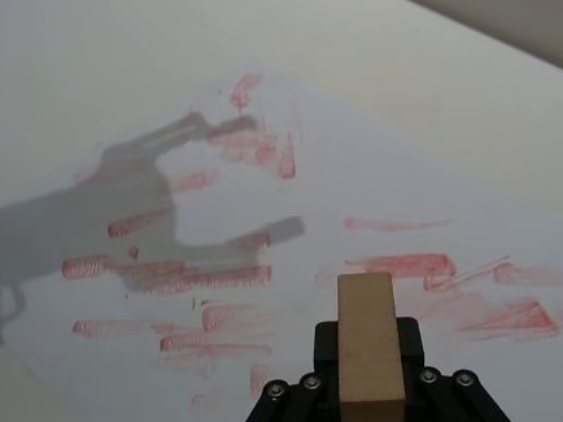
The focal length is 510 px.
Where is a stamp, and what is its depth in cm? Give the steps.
Location: (367, 349)
Endpoints: (337, 357), (399, 355)
Size in the image = sqrt((399 - 337)^2 + (357 - 355)^2) = 62 px
Physical size: about 1.8 cm
Distance = focal length * physical size / size in the image = 510 * 1.8 / 62 = 14.8 cm
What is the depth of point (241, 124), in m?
0.30
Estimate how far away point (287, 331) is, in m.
0.22
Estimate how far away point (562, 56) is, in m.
0.35
